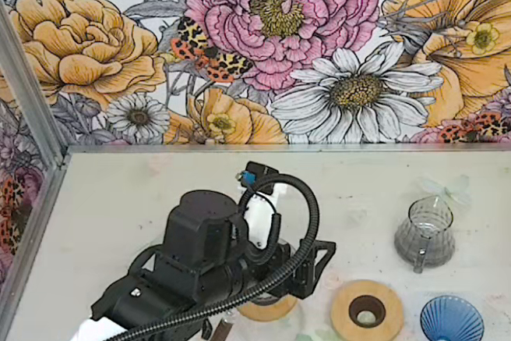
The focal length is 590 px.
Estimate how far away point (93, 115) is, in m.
1.220
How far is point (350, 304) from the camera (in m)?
0.977
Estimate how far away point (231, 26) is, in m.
1.064
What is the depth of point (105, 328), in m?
0.523
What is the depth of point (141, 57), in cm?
111.0
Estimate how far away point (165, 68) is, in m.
1.128
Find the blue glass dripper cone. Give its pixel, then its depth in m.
(449, 324), 0.938 m
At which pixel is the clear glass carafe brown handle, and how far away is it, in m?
(280, 333), 0.972 m
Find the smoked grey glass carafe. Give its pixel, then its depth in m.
(425, 242), 0.992 m
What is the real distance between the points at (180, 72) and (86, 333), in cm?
72.3
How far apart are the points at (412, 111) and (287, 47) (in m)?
0.294
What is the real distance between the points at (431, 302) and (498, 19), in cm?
51.8
